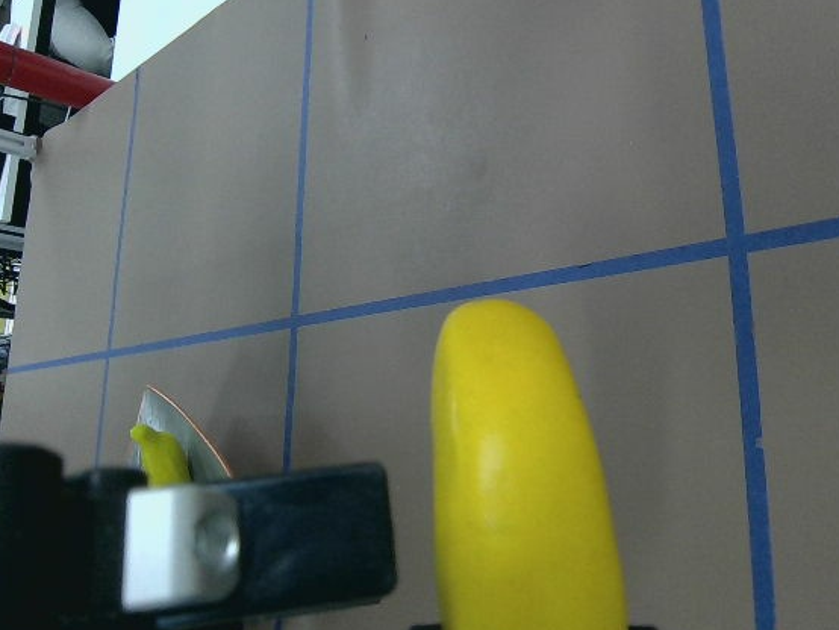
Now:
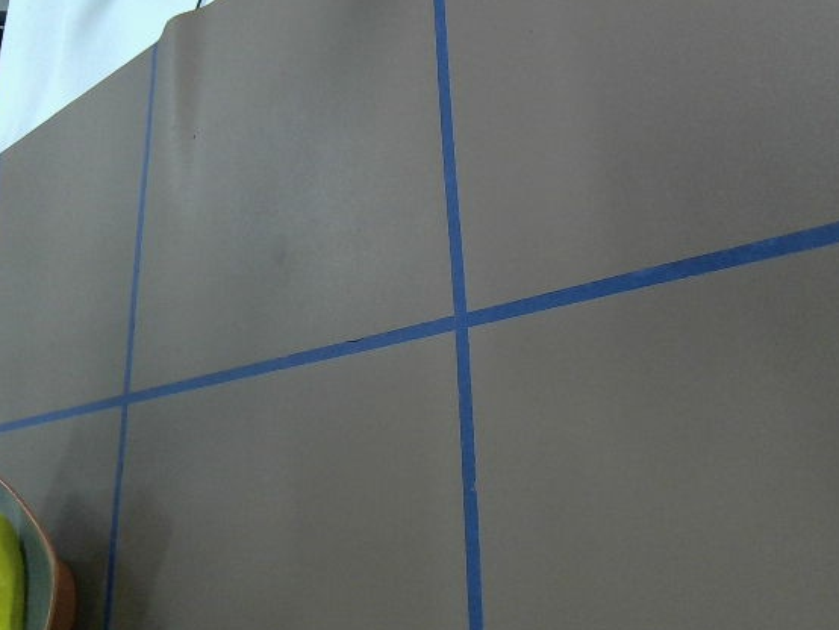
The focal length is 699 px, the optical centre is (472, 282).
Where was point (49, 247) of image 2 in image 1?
[199, 161]
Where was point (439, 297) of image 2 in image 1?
[706, 219]
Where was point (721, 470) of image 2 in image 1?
out of view
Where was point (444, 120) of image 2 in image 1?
[708, 1]
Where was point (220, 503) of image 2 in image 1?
[413, 438]
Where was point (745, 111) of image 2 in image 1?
out of view
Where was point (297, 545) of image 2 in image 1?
hidden
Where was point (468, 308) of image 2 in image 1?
[746, 230]
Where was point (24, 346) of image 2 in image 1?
[177, 263]
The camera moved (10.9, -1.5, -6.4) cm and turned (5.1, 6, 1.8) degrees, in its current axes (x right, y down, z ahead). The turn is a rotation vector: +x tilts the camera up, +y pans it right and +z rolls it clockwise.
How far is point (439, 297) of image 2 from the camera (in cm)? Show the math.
Same point in image 1: (706, 219)
Lens distortion: small
Without the rotation = (706, 219) rotated by (-5.1, -6, -1.8) degrees = (625, 276)
Shift in x = 625 - 439 = 186 px
Pixels from centre = 625 - 472 = 153 px
Depth = (focal length * move right - pixels from centre * move ahead) / shift = (699 * 10.9 - 153 * (-6.4)) / 186 = (7619.1 - (-979.2)) / 186 = 8598.3 / 186 = 46.2 cm
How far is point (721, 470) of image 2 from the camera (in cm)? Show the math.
Same point in image 1: out of view, so can't triangulate
Estimated depth: about 34.0 cm
